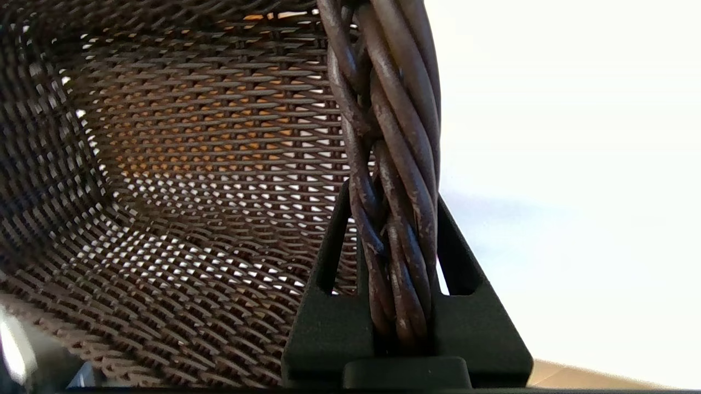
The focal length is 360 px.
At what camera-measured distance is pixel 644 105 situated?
1.133 ft

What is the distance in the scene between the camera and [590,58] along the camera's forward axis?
362 millimetres

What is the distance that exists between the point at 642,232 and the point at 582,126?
0.401 ft

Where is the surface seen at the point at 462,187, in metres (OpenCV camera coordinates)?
(0.136, -0.011, 0.433)

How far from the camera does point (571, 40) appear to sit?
0.367 meters

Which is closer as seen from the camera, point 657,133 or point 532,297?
point 657,133

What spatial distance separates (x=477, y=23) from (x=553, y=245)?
26.8cm

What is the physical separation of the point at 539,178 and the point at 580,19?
16.8 centimetres

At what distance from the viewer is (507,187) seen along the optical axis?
41.0 cm

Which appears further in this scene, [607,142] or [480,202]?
[480,202]

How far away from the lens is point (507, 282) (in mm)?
419

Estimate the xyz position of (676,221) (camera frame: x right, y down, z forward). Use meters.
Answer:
(0.316, 0.024, 0.342)

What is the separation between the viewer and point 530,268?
0.406 metres

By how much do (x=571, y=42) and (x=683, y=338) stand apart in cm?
31.6

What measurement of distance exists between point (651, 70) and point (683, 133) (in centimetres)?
6.7

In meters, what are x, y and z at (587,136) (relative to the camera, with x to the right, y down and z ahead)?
(0.248, -0.064, 0.369)

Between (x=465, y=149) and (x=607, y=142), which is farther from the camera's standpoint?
(x=465, y=149)

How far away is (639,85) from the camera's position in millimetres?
346

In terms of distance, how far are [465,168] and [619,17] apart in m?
0.207

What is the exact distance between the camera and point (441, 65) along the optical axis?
1.416 feet

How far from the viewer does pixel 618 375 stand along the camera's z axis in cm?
37.5
